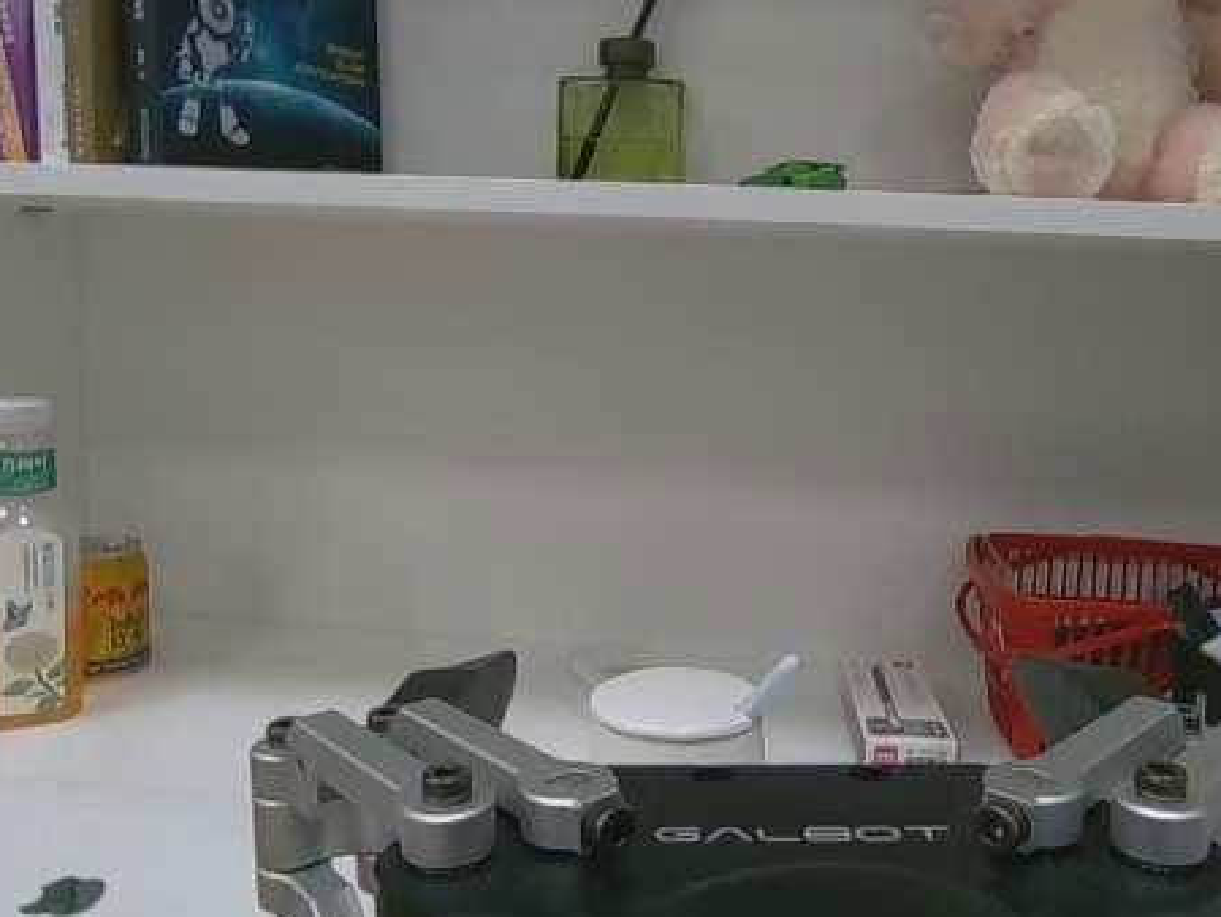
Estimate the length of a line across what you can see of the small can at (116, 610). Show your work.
Real size ≈ 9.6 cm
Edges: (113, 535), (119, 670)
Size in pixels = √((119 − 113)² + (670 − 535)²) = 135 px
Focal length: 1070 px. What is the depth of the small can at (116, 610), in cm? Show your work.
Depth = focal length × real size / size in pixels = 1070 × 9.6 / 135 = 76.1 cm
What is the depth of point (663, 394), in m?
0.823
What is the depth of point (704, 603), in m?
0.843
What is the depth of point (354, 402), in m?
0.847
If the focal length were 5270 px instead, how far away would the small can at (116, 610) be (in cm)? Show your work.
Depth = focal length × real size / size in pixels = 5270 × 9.6 / 135 = 374.8 cm
